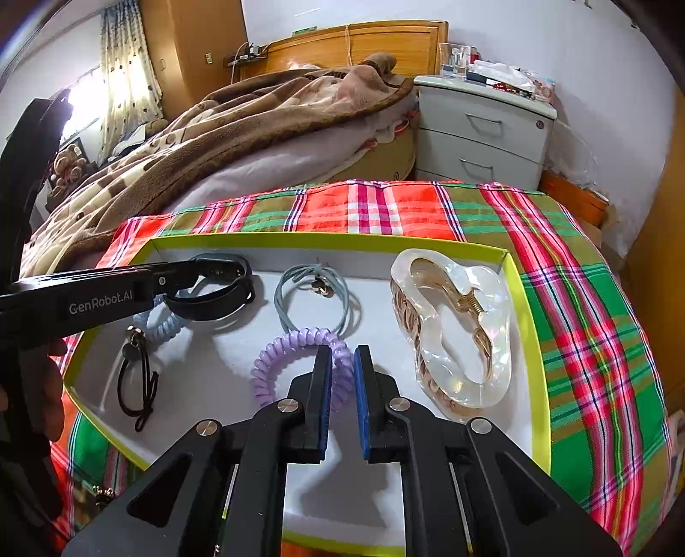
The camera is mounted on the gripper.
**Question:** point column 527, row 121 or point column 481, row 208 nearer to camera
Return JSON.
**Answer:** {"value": "point column 481, row 208"}

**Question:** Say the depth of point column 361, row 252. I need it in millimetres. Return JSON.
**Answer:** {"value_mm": 157}

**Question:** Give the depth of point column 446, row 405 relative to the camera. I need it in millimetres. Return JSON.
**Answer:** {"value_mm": 106}

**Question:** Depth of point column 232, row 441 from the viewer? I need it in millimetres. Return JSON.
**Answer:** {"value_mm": 62}

